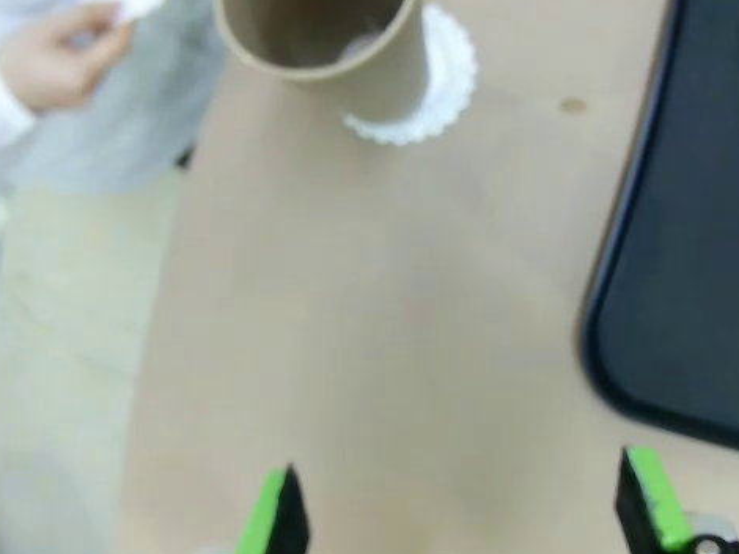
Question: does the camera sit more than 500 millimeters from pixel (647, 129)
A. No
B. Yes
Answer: A

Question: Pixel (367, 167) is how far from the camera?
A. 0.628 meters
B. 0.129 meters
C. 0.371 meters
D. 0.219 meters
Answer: C

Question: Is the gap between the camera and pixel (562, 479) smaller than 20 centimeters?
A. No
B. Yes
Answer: A

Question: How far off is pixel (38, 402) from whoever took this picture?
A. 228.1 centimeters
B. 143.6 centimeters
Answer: B

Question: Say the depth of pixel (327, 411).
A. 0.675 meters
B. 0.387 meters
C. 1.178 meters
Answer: B

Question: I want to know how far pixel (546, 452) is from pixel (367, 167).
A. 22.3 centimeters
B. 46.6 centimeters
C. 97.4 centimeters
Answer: A

